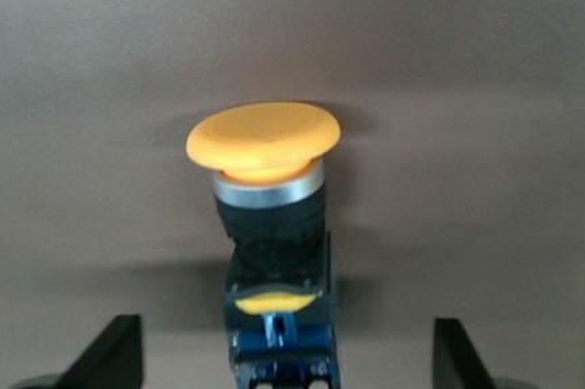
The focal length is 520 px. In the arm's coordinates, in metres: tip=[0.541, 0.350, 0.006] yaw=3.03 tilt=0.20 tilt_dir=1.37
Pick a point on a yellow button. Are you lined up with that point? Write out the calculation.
Yellow button: pixel (268, 222)
Where the gripper would land: (293, 333)
Gap right in the picture ≈ -0.004 m
Gap up in the picture ≈ 0.050 m
Picture right, in the arm's axes = (cos(yaw), sin(yaw)) = (cos(3.03), sin(3.03)) = (-0.994, 0.111)
Picture up, in the arm's axes = (-sin(yaw), cos(yaw)) = (-0.111, -0.994)
Move = gap right × picture right + gap up × picture up = -0.004 × (-0.994, 0.111) + 0.050 × (-0.111, -0.994) = (-0.002, -0.050) m
Goal = tip + move = (0.541, 0.350) + (-0.002, -0.050) = (0.539, 0.300) m
Length of the move = √((-0.002)² + (-0.050)²) = 0.050 m
Lined up (within 0.02 m)? 0.050 ≥ 0.02, so no
